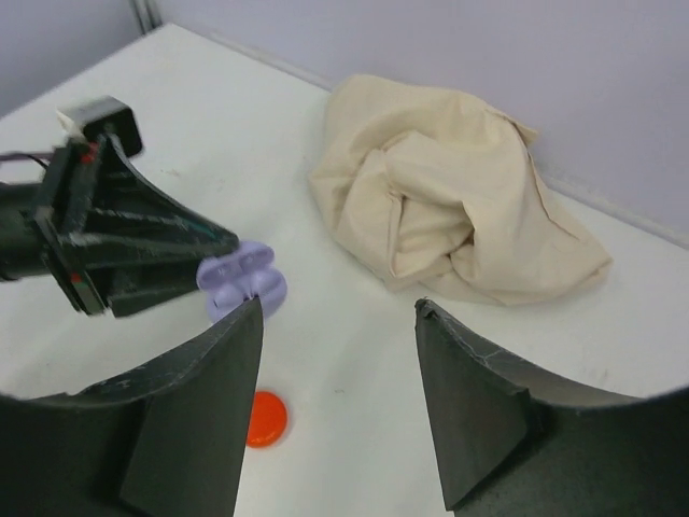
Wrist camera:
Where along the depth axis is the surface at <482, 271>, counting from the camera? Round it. The camera is 39 cm from the surface at <482, 271>.
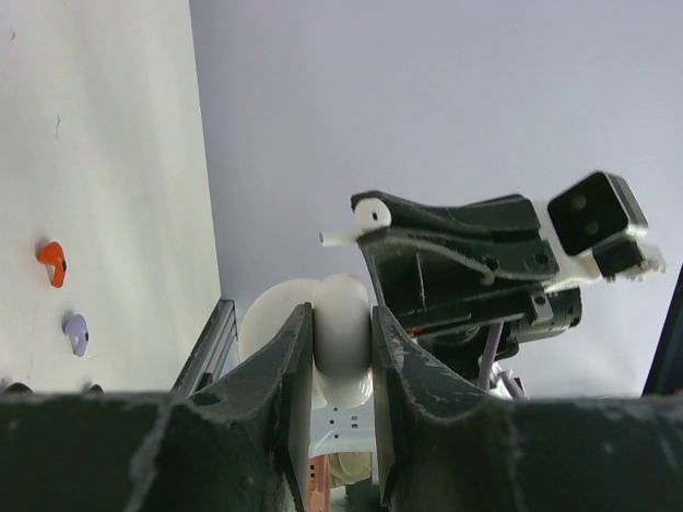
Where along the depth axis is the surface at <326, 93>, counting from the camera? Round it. The camera is 70 cm from the surface at <326, 93>.
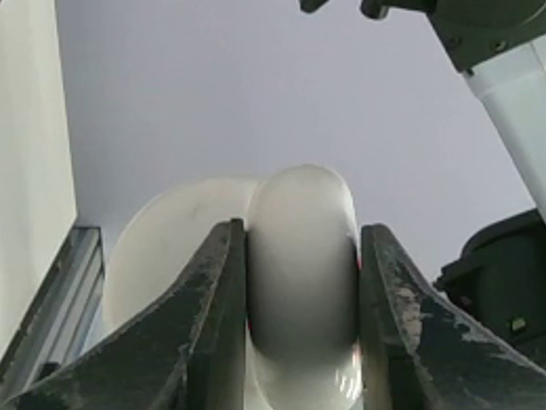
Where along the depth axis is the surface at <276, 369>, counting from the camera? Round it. The camera is 14 cm from the surface at <276, 369>.
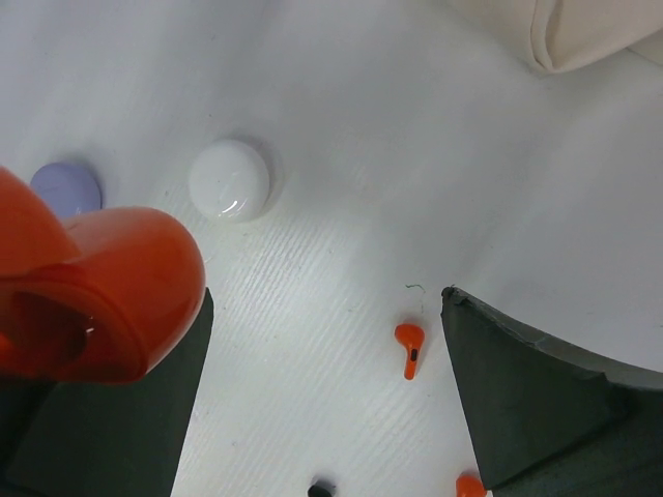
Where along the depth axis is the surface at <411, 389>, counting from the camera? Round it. The camera is 23 cm from the surface at <411, 389>.
